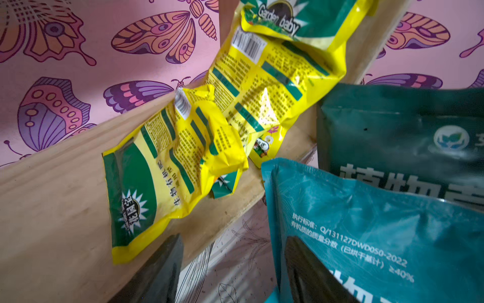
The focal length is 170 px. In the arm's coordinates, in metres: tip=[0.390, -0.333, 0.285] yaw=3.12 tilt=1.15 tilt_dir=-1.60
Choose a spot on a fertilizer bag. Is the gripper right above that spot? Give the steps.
Fertilizer bag: pixel (157, 178)
Going straight down, the gripper lands at: (231, 278)
Gap right in the picture ≈ -0.068 m
Gap up in the picture ≈ 0.058 m
Picture right, in the arm's axes = (cos(yaw), sin(yaw)) = (cos(3.12), sin(3.12)) = (-1.000, 0.022)
Picture up, in the arm's axes = (-sin(yaw), cos(yaw)) = (-0.022, -1.000)
Move = gap right × picture right + gap up × picture up = -0.068 × (-1.000, 0.022) + 0.058 × (-0.022, -1.000) = (0.067, -0.059) m
Goal = tip + move = (0.390, -0.333) + (0.067, -0.059) = (0.457, -0.392) m
Length of the move = √(0.067² + (-0.059)²) = 0.089 m
Lined up (within 0.02 m)? 0.089 ≥ 0.02, so no
